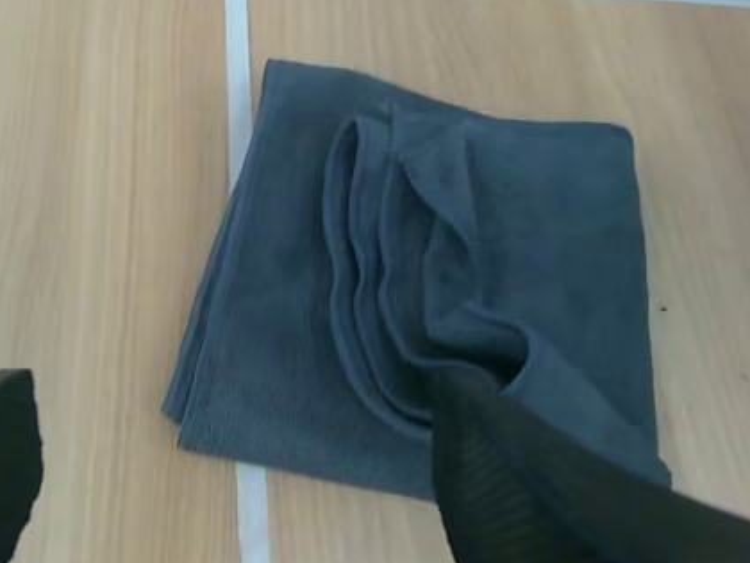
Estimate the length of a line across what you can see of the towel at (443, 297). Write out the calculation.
Real size ≈ 21.1 cm
Edge pixels: (212, 249), (649, 340)
Size in pixels = √((649 − 212)² + (340 − 249)²) = 446 px
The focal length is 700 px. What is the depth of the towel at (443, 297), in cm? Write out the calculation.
Depth = focal length × real size / size in pixels = 700 × 21.1 / 446 = 33.1 cm
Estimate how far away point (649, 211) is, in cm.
36.4
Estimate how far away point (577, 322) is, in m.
0.327
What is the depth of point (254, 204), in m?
0.322
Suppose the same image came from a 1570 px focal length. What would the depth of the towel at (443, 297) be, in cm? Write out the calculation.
Depth = focal length × real size / size in pixels = 1570 × 21.1 / 446 = 74.3 cm
